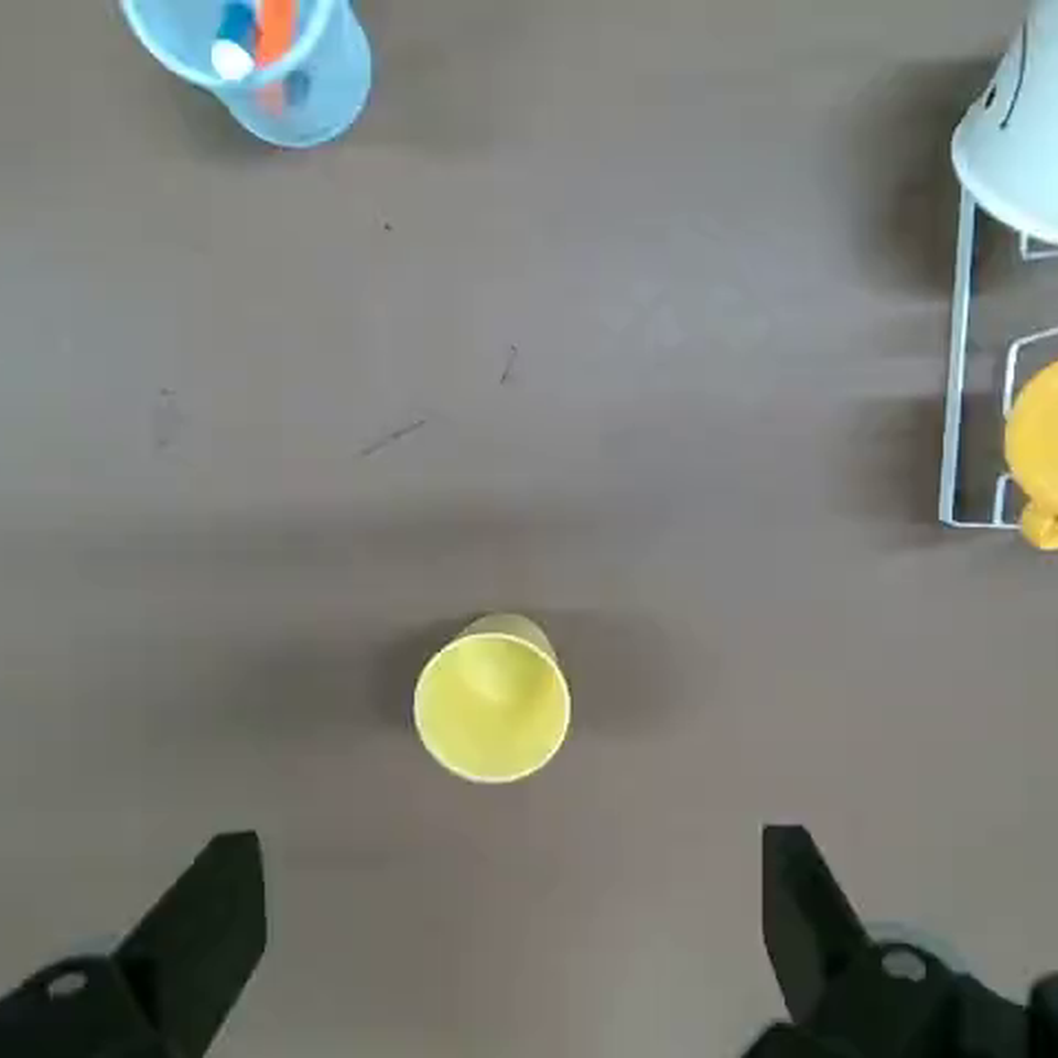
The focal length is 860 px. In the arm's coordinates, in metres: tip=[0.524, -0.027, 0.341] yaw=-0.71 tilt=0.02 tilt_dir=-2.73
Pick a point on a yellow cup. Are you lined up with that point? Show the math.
Yellow cup: at (492, 693)
Spot straight below the gripper: (560, 548)
Offset right in the picture ≈ -0.033 m
Offset up in the picture ≈ -0.067 m
Picture right, in the arm's axes = (cos(yaw), sin(yaw)) = (cos(-0.71), sin(-0.71)) = (0.758, -0.652)
Picture up, in the arm's axes = (-sin(yaw), cos(yaw)) = (0.652, 0.758)
Move = offset right × picture right + offset up × picture up = -0.033 × (0.758, -0.652) + (-0.067) × (0.652, 0.758) = (-0.069, -0.029) m
Goal = tip + move = (0.524, -0.027) + (-0.069, -0.029) = (0.455, -0.056) m
Distance to move = √((-0.069)² + (-0.029)²) = 0.075 m
Lined up (within 0.02 m)? 0.075 ≥ 0.02, so no
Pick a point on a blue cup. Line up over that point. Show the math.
Blue cup: at (307, 98)
Spot straight below the gripper: (560, 548)
Offset right in the picture ≈ -0.116 m
Offset up in the picture ≈ 0.225 m
Picture right, in the arm's axes = (cos(yaw), sin(yaw)) = (cos(-0.71), sin(-0.71)) = (0.758, -0.652)
Picture up, in the arm's axes = (-sin(yaw), cos(yaw)) = (0.652, 0.758)
Move = offset right × picture right + offset up × picture up = -0.116 × (0.758, -0.652) + 0.225 × (0.652, 0.758) = (0.059, 0.246) m
Goal = tip + move = (0.524, -0.027) + (0.059, 0.246) = (0.583, 0.219) m
Distance to move = √(0.059² + 0.246²) = 0.253 m
Lined up before the move (within 0.02 m)? 0.253 ≥ 0.02, so no
